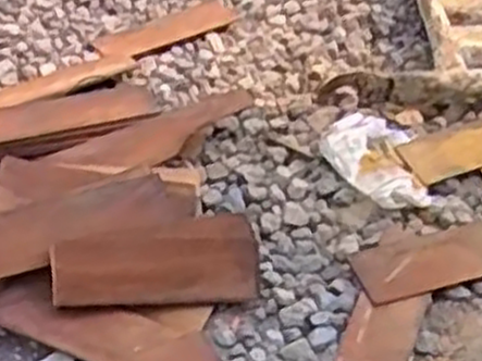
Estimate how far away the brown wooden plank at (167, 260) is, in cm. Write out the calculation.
Edges: (50, 266), (257, 256)
Real span ~ 24.2 cm
Span in the image = sqrt((257 - 50)**2 + (266 - 256)**2) = 207 px
Focal length ~ 840 px
Distance from the camera = focal length * real span / span in the image = 840 * 24.2 / 207 = 98.2 cm
